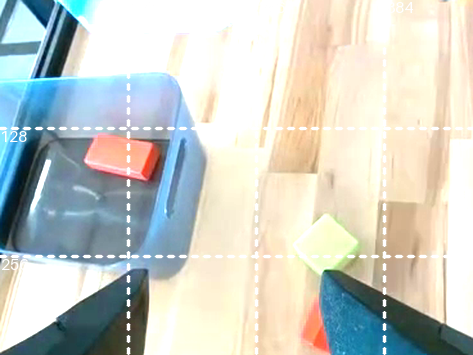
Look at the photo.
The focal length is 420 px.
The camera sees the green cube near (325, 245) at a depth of 27 cm.
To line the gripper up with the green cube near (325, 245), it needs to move 7 cm right.
